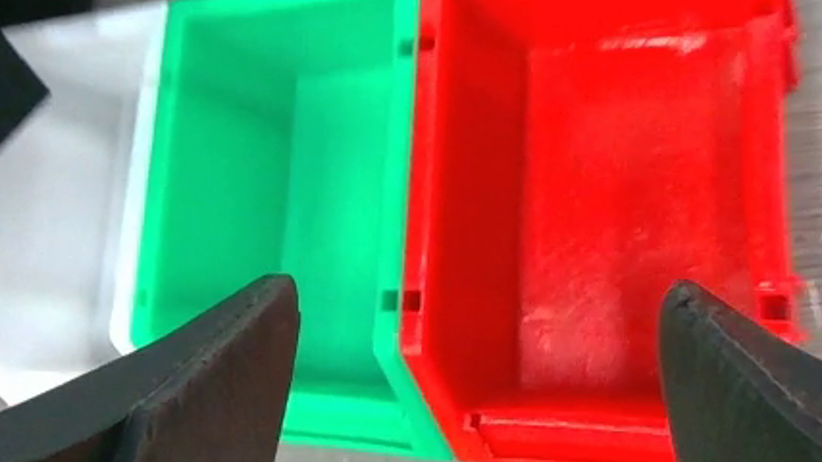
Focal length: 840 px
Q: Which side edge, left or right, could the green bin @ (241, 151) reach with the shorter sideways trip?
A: left
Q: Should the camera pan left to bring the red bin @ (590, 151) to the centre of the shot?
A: no
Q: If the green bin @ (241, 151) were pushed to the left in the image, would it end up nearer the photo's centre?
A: no
